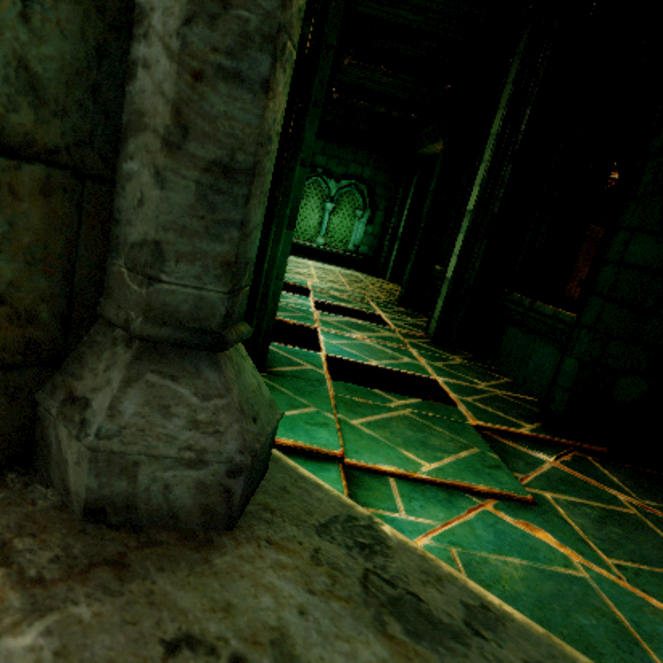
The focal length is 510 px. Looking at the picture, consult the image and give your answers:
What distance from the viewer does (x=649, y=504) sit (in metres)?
3.18

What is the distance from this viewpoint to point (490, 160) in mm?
6378

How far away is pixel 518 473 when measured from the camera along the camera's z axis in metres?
3.16

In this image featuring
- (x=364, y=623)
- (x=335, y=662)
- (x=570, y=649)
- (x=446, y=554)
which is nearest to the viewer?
(x=335, y=662)

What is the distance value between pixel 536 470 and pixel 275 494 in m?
2.75

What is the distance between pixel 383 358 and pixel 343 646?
4.53m

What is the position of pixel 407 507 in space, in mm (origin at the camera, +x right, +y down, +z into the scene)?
(363, 848, 2387)

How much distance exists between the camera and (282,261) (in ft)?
11.2

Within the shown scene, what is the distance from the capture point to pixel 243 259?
35.5 inches

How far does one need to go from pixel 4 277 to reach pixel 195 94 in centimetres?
40

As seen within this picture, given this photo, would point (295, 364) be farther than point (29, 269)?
Yes

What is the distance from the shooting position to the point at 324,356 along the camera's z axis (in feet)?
15.2

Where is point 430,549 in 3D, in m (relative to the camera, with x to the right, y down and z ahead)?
(0.41, 0.92, 2.08)

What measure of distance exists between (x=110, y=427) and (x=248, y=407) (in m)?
0.24

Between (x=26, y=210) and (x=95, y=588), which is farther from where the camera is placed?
(x=26, y=210)

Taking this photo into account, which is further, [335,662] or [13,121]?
[13,121]

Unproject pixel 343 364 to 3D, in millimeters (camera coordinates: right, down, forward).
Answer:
(103, 315, 4546)

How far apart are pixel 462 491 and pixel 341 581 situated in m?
2.08

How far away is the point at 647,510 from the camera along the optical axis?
122 inches

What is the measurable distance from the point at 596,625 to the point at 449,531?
64 cm

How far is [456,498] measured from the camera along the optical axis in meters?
2.62

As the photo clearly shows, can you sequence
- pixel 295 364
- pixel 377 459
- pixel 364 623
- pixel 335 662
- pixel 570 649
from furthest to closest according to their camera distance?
pixel 295 364, pixel 377 459, pixel 570 649, pixel 364 623, pixel 335 662

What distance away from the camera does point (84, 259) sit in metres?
0.87
